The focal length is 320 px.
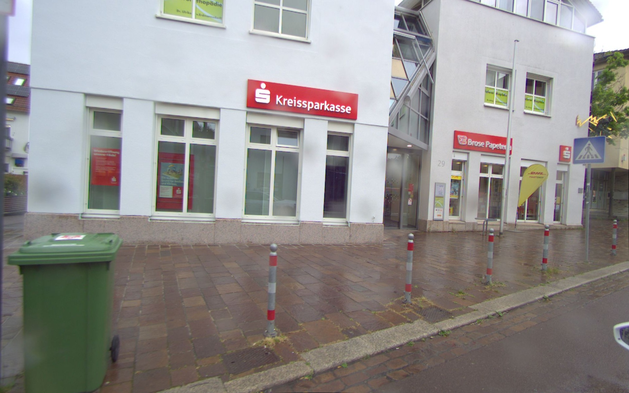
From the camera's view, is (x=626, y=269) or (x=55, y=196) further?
(x=626, y=269)

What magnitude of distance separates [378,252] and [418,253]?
4.42 metres

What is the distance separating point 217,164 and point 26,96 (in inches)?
162

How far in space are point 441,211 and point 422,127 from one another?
3231 millimetres

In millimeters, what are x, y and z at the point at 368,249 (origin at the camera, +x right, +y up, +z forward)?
(1421, -1344, 8871)

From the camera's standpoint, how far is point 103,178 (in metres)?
7.56

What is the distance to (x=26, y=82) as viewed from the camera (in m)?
6.88

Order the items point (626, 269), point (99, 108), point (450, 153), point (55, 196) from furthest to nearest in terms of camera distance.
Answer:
point (450, 153) → point (626, 269) → point (99, 108) → point (55, 196)

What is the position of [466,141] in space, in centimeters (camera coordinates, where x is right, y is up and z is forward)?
(589, 216, 1265)

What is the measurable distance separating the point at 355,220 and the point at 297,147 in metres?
2.45

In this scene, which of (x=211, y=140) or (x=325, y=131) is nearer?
(x=211, y=140)

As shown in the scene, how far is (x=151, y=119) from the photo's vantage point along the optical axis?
7669 mm

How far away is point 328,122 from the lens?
339 inches

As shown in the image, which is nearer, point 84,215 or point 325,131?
point 84,215

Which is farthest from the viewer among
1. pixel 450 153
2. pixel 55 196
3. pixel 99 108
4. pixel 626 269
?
pixel 450 153

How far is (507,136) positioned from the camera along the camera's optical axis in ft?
37.7

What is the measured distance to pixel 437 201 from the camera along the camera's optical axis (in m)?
12.3

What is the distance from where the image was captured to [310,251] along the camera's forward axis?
8.47 metres

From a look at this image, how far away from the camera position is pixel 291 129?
28.7 feet

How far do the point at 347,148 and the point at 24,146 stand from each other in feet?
24.2

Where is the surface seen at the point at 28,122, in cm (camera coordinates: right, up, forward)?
(-619, 157, 693)

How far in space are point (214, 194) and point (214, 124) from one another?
1.68m

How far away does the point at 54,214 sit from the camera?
7.09 metres
